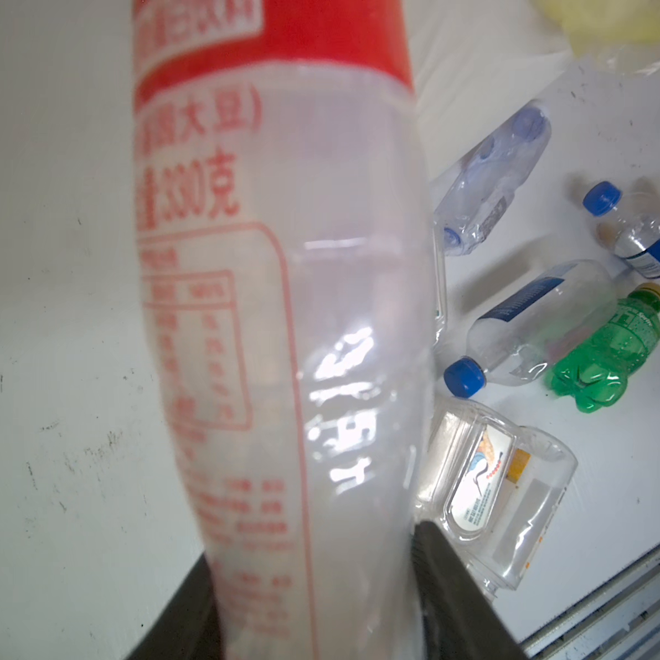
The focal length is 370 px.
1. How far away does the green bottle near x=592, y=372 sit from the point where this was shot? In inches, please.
13.5 inches
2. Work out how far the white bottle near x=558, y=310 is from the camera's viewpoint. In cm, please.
32.9 centimetres
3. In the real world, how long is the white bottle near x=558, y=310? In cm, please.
18.1 centimetres
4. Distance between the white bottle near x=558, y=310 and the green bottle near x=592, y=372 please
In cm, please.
6.8 centimetres
